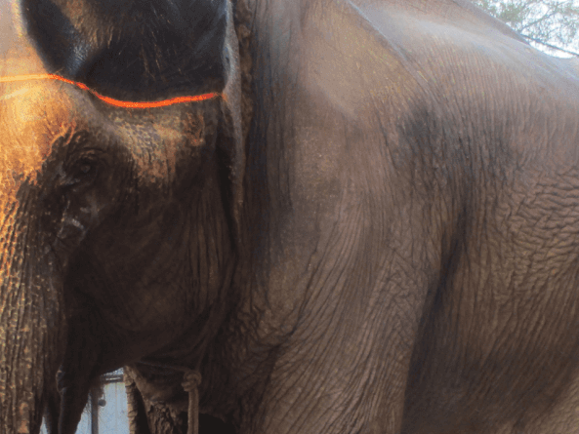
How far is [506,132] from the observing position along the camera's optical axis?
1.85 meters

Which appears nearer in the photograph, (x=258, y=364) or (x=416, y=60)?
(x=258, y=364)

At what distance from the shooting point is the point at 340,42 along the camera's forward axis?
5.25ft

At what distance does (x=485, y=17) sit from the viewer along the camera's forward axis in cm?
229

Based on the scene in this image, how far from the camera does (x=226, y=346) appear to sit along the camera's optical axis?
56.7 inches

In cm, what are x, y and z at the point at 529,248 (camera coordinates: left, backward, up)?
(-49, -185, -6)

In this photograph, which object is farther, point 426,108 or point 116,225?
point 426,108

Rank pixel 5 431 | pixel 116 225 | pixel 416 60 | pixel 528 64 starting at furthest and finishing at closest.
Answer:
pixel 528 64 > pixel 416 60 > pixel 116 225 > pixel 5 431

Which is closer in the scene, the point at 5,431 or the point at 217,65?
the point at 5,431

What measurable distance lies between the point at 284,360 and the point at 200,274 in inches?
9.1

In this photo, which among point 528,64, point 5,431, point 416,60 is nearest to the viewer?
point 5,431

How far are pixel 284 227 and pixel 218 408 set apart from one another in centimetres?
35

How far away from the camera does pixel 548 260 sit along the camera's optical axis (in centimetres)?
189

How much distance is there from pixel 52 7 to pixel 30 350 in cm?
39

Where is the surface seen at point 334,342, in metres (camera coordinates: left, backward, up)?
(-0.07, -1.45, -0.20)

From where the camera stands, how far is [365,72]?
5.20 ft

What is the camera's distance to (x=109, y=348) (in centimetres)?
126

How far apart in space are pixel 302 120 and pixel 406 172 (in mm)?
226

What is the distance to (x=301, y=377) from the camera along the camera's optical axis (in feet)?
4.76

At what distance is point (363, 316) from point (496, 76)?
69 centimetres

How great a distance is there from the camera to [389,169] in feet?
4.99

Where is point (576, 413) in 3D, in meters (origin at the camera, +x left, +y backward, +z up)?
(-0.67, -2.09, -0.46)

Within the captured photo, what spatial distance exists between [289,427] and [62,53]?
2.35ft
